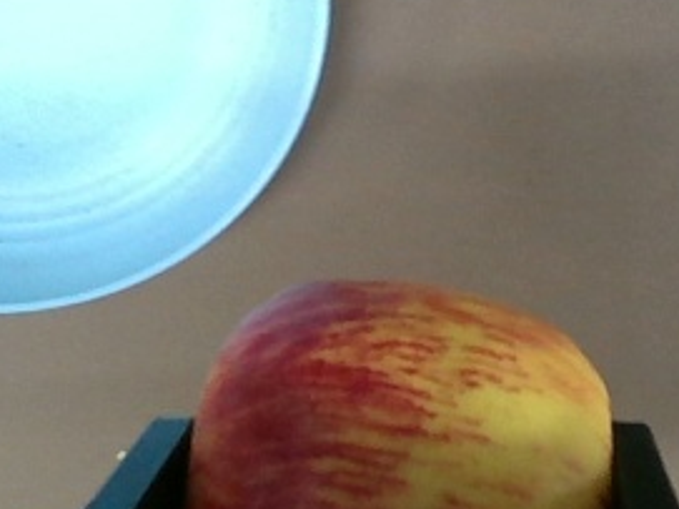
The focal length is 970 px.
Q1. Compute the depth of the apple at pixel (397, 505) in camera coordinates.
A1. 0.120 metres.

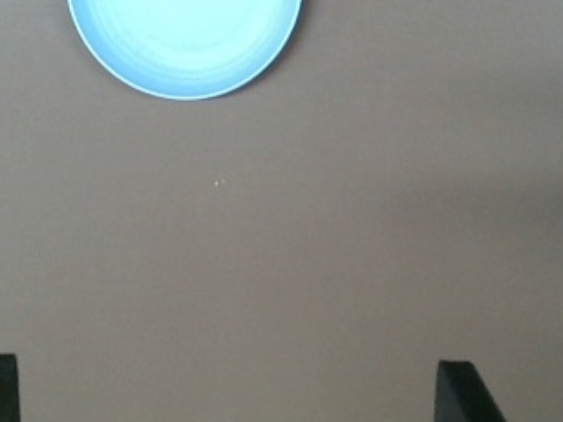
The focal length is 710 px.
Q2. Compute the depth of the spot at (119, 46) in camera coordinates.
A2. 0.598 metres.

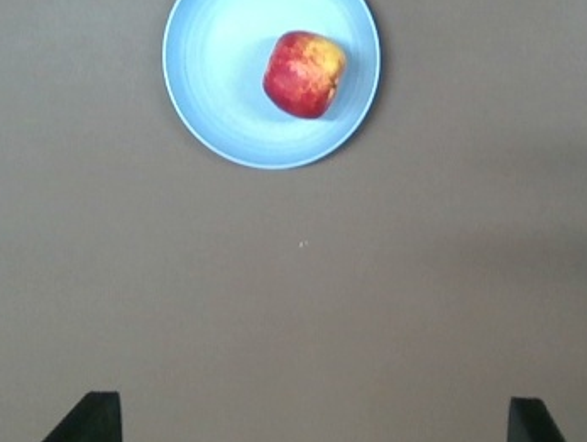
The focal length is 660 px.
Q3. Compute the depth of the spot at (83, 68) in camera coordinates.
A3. 0.645 metres.

